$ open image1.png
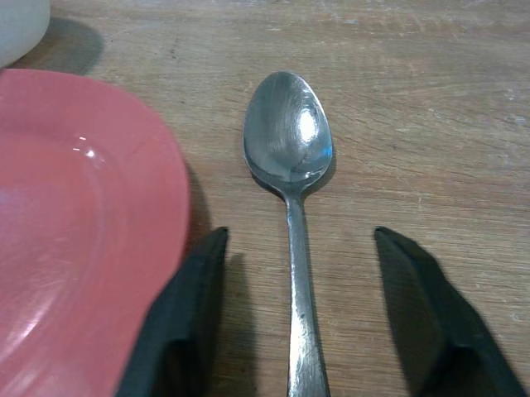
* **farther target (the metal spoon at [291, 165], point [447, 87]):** point [447, 87]
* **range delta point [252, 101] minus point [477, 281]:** 3.5 centimeters
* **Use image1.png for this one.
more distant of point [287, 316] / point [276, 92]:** point [276, 92]
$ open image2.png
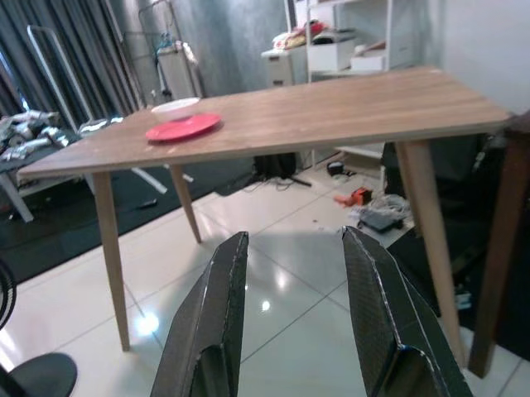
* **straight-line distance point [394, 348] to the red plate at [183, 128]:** 86.5 centimeters
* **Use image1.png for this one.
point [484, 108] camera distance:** 16.8 centimeters
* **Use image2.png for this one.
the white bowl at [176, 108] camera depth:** 100.4 centimeters
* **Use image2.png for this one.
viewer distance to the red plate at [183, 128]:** 87.1 centimeters
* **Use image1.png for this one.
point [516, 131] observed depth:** 15.7 centimeters
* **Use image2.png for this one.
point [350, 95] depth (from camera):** 87.2 centimeters
